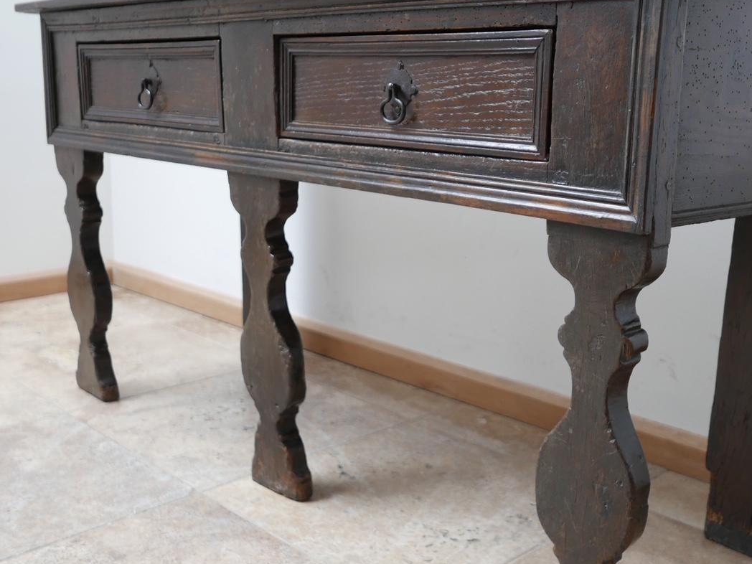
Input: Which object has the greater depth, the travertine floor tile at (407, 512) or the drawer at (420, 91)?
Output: travertine floor tile
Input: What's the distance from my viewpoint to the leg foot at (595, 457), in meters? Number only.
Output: 1.690
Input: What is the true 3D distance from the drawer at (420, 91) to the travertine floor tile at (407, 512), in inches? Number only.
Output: 29.7
